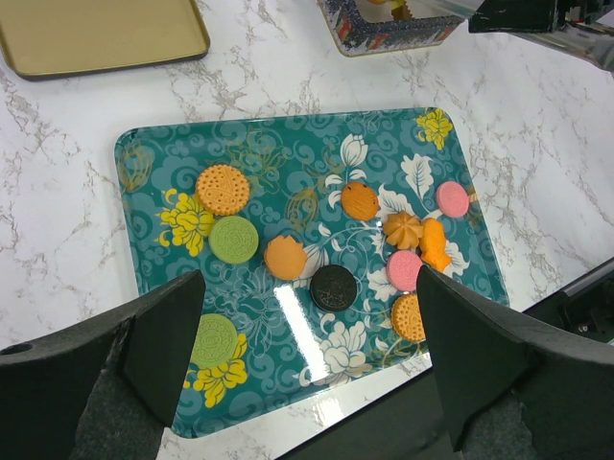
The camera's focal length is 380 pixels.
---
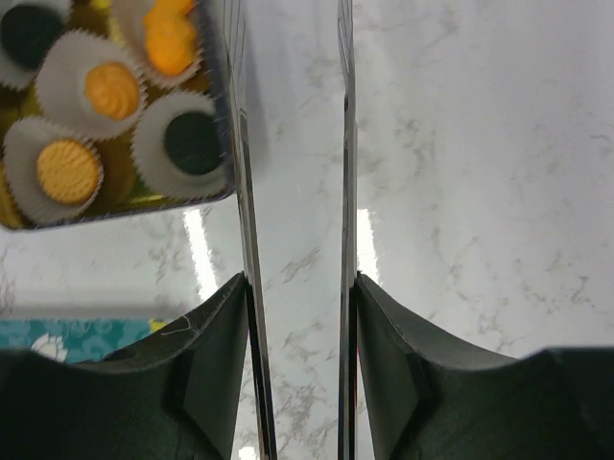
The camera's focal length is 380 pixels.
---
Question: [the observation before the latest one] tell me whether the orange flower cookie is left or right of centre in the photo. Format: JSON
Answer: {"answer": "right"}

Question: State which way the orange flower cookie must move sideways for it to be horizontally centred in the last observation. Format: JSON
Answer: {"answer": "right"}

